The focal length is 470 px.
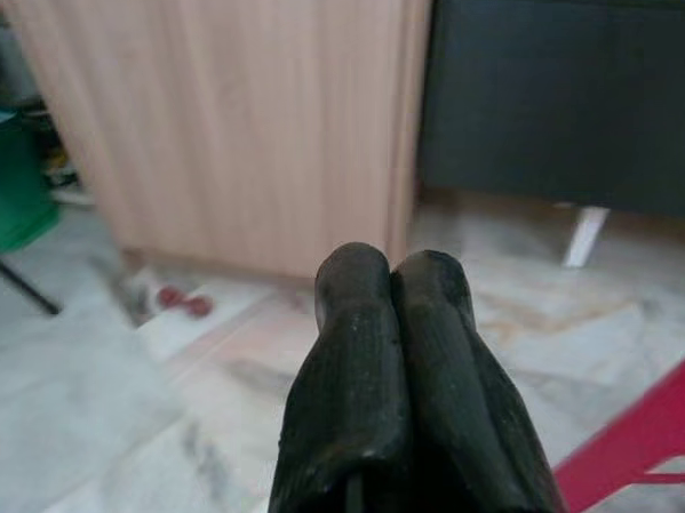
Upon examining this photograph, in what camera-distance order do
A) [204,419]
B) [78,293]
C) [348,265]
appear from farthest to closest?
[78,293]
[204,419]
[348,265]

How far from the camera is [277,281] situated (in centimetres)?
90.1

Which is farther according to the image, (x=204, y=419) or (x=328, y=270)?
(x=204, y=419)

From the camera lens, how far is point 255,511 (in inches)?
24.91

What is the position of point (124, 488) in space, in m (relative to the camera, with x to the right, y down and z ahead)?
(-0.307, 0.327, 0.658)

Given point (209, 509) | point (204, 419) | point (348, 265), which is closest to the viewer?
point (348, 265)

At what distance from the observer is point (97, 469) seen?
68.2 cm

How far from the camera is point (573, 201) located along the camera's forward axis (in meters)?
0.813

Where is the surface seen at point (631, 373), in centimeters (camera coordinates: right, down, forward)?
(50.9, 20.5, 80.1)

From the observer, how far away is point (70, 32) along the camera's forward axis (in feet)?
2.103

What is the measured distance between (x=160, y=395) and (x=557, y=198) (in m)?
0.760

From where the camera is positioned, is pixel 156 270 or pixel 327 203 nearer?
pixel 327 203

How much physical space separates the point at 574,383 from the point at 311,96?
0.637 meters

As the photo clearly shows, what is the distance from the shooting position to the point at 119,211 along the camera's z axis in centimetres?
85.5

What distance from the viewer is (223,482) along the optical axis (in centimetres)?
66.2

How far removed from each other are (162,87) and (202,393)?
0.480 metres

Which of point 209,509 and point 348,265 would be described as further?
point 209,509

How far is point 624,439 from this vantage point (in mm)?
385

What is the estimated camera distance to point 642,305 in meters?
0.917

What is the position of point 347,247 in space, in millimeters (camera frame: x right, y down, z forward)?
(1, -2, 102)

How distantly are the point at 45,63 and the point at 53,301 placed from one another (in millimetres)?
459

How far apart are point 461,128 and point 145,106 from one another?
0.497 meters

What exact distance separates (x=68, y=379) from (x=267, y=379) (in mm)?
339
